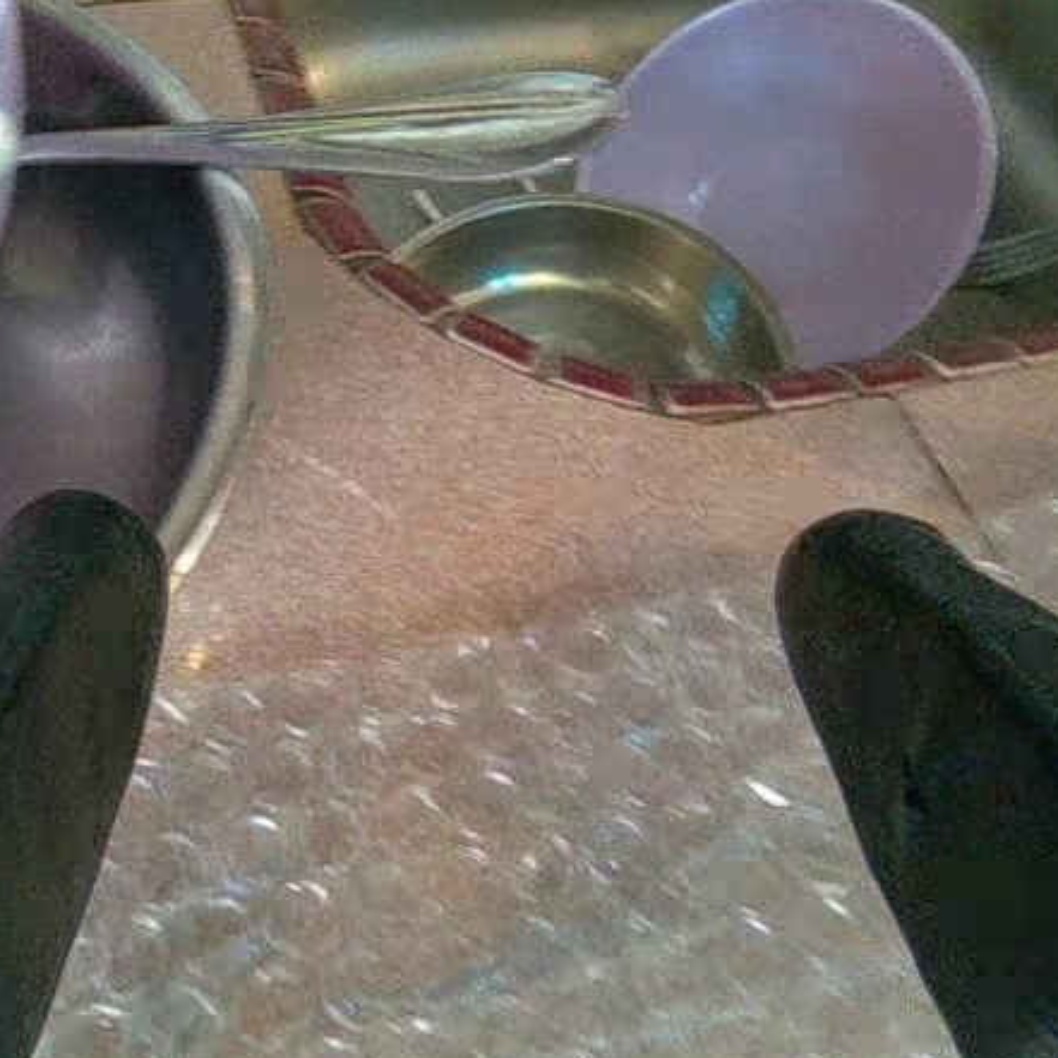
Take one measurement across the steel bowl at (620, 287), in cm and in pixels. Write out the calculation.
Actual size ~ 13.9 cm
Opposite edges: (422, 234), (785, 332)
Apparent size = sqrt((785 - 422)**2 + (332 - 234)**2) = 376 px
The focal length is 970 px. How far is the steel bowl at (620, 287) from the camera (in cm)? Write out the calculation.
Depth = focal length * actual size / apparent size = 970 * 13.9 / 376 = 35.9 cm
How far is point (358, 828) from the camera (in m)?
0.138
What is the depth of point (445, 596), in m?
0.158
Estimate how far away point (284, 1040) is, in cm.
12.4
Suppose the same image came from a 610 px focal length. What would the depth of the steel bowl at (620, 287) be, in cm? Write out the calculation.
Depth = focal length * actual size / apparent size = 610 * 13.9 / 376 = 22.6 cm
